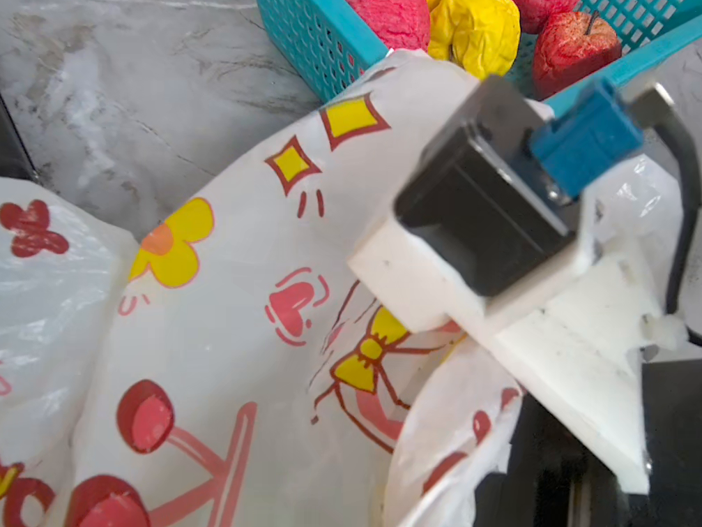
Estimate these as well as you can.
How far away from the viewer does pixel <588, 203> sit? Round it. 9 cm
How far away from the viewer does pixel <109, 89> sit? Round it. 33 cm
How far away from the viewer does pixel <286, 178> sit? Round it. 19 cm
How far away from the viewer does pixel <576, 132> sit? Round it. 8 cm
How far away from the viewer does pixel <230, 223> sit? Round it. 19 cm
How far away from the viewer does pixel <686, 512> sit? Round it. 10 cm
